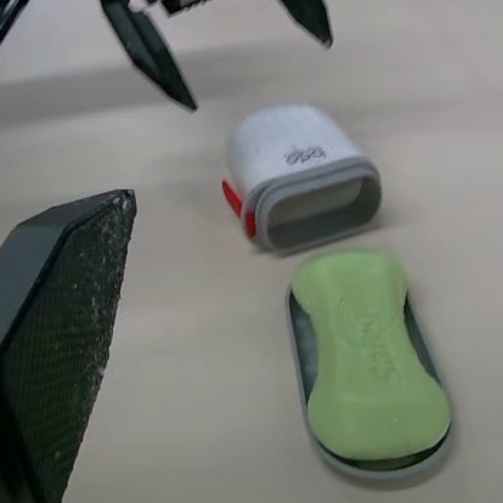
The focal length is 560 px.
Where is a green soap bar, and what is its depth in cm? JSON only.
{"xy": [377, 409], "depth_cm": 20.7}
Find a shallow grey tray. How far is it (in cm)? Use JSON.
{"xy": [400, 467], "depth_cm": 20.7}
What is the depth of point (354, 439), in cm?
20.2
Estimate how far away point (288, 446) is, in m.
0.221
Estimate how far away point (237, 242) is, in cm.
31.2
